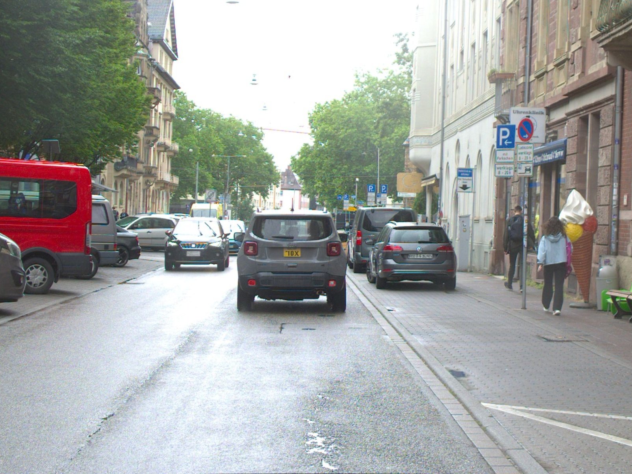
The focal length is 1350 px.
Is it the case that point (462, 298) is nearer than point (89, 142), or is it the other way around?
point (462, 298)

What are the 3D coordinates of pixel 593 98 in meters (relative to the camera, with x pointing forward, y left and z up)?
(26.64, -5.45, 2.70)

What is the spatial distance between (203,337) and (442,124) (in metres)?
41.9

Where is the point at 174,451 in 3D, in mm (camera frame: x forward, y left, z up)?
(8712, 909, -1370)

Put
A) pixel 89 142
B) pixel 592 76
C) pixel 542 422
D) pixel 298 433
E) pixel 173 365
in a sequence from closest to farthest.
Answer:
1. pixel 298 433
2. pixel 542 422
3. pixel 173 365
4. pixel 592 76
5. pixel 89 142

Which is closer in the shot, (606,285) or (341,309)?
(341,309)

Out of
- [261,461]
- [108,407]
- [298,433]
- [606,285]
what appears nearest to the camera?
[261,461]

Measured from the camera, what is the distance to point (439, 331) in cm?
1818

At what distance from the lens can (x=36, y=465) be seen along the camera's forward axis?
8.26m

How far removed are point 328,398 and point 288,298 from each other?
10.5m

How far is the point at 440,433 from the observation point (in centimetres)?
964

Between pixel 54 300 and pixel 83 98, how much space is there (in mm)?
19527

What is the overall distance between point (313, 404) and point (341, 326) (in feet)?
26.1

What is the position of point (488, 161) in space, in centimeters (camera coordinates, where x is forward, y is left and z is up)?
(4322, -550, 238)

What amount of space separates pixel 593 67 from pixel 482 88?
63.5 ft

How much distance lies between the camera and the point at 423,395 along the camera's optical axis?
467 inches

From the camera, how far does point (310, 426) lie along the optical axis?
392 inches

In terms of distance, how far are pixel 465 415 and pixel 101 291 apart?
16922 mm

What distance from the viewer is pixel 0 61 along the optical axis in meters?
30.6

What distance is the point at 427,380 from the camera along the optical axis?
41.7ft

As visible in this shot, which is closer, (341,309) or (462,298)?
(341,309)

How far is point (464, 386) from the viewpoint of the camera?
482 inches

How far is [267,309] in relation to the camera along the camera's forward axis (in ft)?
73.6
